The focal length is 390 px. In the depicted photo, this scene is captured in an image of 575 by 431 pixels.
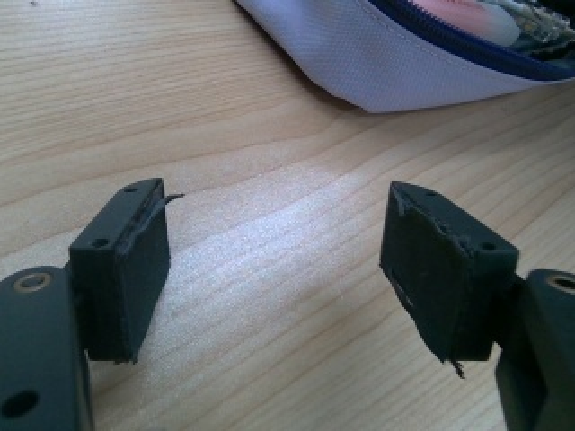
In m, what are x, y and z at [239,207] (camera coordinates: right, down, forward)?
(-0.015, -0.002, 0.120)

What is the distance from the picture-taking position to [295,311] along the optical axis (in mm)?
109

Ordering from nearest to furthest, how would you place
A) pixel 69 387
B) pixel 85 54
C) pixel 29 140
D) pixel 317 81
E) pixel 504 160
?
pixel 69 387
pixel 29 140
pixel 85 54
pixel 317 81
pixel 504 160

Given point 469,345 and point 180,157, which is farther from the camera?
point 180,157

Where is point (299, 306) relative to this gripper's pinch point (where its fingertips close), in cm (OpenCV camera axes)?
(0.8, 3.0, 0.3)

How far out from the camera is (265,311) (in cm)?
10.6

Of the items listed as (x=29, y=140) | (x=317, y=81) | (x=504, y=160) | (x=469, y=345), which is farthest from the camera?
(x=504, y=160)

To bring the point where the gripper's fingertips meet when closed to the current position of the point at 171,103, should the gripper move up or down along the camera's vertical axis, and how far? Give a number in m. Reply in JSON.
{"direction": "up", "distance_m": 0.034}

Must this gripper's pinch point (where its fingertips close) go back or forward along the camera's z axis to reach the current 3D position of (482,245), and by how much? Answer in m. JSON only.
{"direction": "back", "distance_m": 0.037}

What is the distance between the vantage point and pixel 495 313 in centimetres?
7.2

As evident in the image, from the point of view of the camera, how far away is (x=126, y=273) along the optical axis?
0.220 ft

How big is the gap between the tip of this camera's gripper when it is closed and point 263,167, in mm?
26

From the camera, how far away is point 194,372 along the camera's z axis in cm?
9.2

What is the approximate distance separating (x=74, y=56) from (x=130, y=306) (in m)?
0.10

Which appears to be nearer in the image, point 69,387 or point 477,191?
point 69,387

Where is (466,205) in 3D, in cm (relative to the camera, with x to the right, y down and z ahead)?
(6.8, -0.4, 15.6)

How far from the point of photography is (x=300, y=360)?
0.339ft

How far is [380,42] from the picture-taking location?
133 mm

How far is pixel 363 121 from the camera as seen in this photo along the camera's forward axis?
0.527 ft

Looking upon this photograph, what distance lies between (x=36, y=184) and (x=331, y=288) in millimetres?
88

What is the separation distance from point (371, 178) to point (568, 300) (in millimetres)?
86

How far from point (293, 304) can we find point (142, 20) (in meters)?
0.12

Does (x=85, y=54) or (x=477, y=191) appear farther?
(x=477, y=191)

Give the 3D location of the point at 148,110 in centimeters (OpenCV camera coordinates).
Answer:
(-4.6, -3.5, 12.6)

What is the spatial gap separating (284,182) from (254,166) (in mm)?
12

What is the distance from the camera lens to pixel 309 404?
9.8 cm
